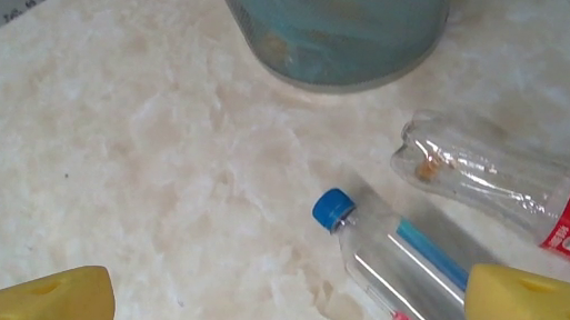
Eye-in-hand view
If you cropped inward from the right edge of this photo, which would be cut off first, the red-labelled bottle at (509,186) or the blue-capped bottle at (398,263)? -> The red-labelled bottle
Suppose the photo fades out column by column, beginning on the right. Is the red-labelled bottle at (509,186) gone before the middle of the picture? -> Yes
